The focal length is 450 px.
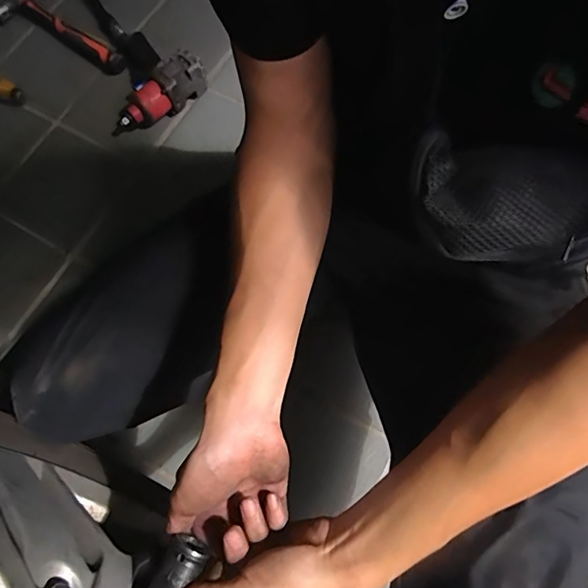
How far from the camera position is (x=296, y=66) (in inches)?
11.79

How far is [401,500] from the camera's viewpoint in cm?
31.0

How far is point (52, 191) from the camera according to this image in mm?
803

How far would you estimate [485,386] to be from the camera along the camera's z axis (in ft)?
1.077

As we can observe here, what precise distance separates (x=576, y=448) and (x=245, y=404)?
0.209 metres

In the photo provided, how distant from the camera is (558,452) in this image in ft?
0.912

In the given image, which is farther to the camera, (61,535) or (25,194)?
(25,194)

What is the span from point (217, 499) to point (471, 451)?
0.176 metres

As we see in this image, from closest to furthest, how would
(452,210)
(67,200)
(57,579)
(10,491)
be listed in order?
(452,210)
(57,579)
(10,491)
(67,200)

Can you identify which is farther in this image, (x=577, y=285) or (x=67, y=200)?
(x=67, y=200)

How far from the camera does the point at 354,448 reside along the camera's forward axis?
2.219 feet

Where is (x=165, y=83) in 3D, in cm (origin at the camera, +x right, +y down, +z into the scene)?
(-23.0, -37.7, 79.3)

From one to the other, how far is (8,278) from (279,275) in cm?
67.3

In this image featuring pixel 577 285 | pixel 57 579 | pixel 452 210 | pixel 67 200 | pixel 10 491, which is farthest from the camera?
pixel 67 200

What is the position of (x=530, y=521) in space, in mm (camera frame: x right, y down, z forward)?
(173, 166, 342)

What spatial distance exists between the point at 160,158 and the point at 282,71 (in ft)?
1.931

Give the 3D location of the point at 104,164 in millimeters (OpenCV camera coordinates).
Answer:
(-352, -241, 825)

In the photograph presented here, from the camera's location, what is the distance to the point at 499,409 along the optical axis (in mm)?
299

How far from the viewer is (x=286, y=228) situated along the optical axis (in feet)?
1.123

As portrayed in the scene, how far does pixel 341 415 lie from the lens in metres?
0.691

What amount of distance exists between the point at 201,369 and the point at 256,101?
0.274 meters

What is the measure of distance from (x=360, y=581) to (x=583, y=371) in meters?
0.195
